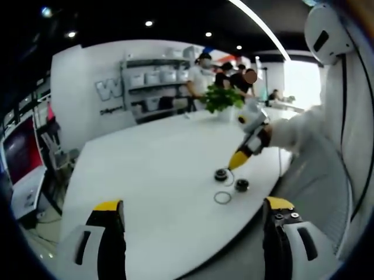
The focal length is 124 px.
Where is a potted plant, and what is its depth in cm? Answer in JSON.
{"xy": [222, 96], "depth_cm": 87.6}
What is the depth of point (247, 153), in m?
0.261
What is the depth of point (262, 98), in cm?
191.1
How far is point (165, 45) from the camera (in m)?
2.328
